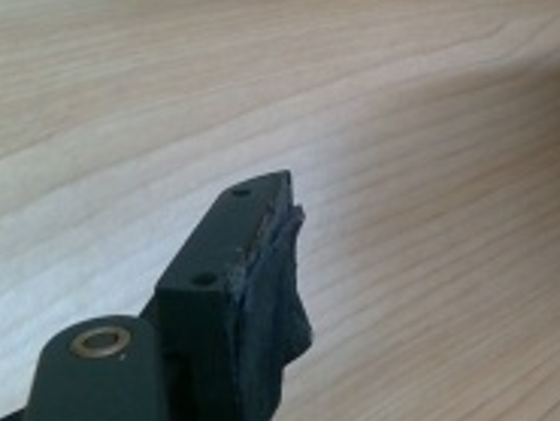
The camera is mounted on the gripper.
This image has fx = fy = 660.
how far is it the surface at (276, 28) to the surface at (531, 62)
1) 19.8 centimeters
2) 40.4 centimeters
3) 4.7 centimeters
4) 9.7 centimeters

4

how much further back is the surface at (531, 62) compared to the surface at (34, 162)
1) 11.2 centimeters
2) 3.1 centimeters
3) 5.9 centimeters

3

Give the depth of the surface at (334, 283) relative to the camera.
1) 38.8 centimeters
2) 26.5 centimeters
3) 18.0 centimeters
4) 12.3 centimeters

3

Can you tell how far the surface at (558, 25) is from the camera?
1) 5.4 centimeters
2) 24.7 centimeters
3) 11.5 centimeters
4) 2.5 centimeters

2

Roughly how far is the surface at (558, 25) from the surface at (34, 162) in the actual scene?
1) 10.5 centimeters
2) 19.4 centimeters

2

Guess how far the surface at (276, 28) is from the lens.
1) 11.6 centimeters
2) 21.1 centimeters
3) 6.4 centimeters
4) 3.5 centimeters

2

